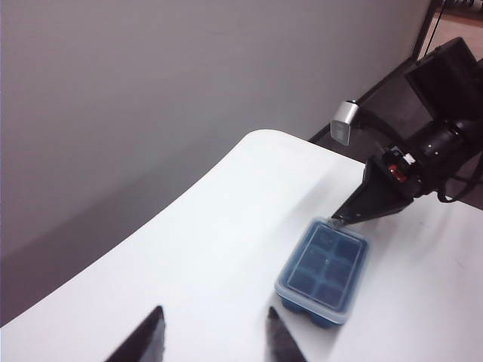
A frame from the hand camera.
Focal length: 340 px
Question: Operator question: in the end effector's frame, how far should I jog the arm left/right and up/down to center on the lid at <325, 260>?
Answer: right: 3.3 inches; down: 6.1 inches

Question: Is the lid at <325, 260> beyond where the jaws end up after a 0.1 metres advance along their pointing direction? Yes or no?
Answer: yes

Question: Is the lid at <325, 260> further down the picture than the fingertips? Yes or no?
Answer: no

